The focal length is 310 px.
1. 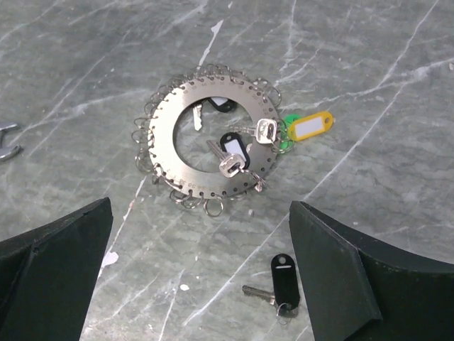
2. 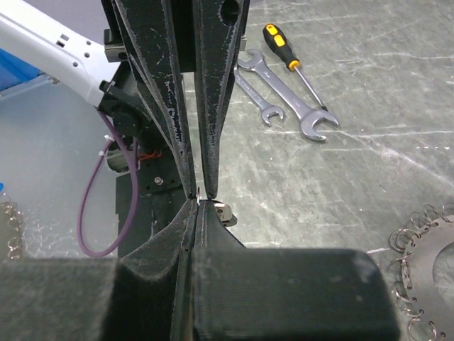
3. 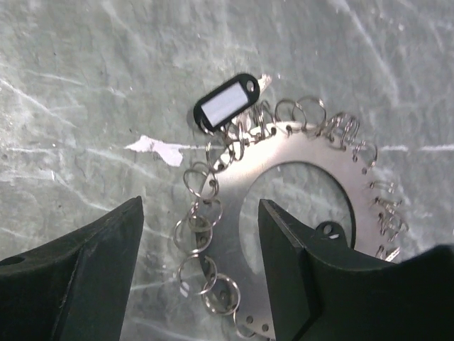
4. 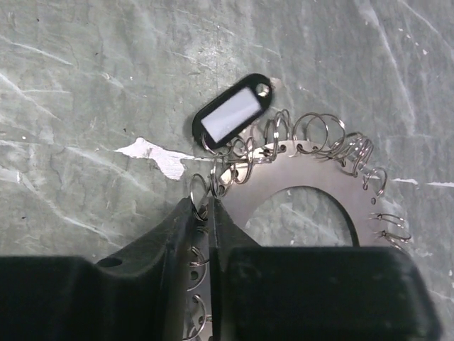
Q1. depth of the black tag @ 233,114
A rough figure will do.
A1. approximately 16cm

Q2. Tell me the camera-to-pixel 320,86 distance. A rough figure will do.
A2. approximately 20cm

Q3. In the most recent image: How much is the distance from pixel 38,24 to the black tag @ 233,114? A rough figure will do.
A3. approximately 10cm

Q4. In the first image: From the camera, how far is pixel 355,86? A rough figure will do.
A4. approximately 34cm

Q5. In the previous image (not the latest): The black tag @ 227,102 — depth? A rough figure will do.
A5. approximately 19cm

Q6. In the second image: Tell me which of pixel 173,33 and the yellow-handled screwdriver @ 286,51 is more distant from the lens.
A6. the yellow-handled screwdriver @ 286,51

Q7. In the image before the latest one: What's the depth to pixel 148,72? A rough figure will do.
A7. approximately 18cm

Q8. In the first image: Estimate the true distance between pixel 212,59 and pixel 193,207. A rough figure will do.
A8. approximately 17cm

